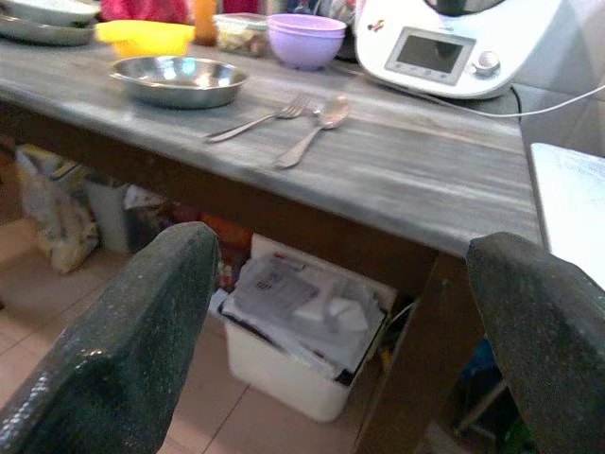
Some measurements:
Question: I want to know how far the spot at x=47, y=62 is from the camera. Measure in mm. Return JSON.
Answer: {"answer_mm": 529}

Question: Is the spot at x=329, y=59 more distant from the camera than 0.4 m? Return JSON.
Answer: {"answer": true}

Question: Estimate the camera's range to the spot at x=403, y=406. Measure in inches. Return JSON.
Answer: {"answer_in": 16.2}

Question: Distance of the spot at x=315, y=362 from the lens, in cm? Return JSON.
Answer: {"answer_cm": 74.2}

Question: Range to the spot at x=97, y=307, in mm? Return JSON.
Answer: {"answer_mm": 63}

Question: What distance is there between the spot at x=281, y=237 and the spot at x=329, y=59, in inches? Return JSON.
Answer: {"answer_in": 18.5}

